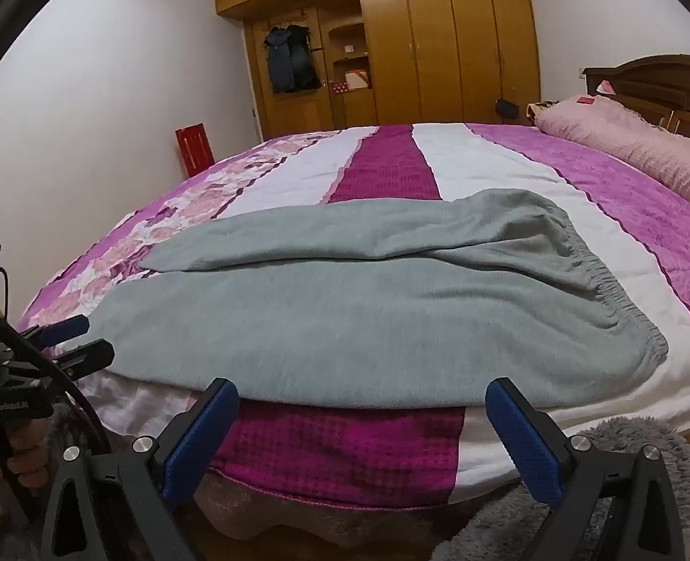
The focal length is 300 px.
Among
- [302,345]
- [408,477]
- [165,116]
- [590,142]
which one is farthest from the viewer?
[165,116]

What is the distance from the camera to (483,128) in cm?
117.1

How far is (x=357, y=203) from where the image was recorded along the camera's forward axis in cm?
40.9

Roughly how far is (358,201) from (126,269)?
387mm

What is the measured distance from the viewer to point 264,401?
181mm

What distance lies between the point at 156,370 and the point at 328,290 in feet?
0.553

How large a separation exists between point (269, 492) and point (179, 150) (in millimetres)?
2549

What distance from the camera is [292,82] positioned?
2775mm

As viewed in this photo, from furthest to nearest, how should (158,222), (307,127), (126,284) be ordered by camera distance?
(307,127) > (158,222) > (126,284)

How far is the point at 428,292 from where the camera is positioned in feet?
0.778

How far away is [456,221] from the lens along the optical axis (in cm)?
32.3

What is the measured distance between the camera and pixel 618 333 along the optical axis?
16.0 cm

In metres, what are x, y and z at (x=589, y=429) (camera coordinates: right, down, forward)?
(0.149, 0.090, 0.120)

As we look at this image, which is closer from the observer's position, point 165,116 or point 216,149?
point 165,116

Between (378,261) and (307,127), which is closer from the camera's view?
(378,261)

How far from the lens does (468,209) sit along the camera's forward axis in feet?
1.159

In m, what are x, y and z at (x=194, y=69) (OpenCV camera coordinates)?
(-1.400, -1.933, 1.977)

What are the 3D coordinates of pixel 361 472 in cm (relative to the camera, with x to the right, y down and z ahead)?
(0.8, 10.9, 14.5)

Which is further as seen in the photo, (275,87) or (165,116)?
(275,87)

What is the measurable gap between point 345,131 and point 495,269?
4.541 feet

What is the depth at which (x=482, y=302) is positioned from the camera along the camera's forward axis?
0.696 feet

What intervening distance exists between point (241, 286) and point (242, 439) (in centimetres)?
16.4

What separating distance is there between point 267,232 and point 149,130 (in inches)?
82.66
